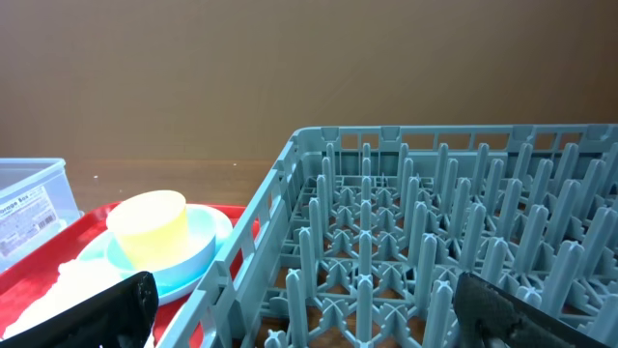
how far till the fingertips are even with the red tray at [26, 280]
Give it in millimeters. Looks like 213 mm.
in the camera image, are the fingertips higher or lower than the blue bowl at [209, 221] The fingertips are lower in the camera image.
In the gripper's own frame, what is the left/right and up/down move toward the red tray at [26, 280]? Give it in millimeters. To line the gripper up with the red tray at [26, 280] in its own frame, it should move 340 mm left and 203 mm down.
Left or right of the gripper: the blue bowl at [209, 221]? I'm going with left.
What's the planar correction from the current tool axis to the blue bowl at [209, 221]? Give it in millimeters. The gripper should go 118 mm left and 137 mm down.
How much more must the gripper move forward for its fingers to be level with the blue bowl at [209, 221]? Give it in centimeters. 24.3 cm.
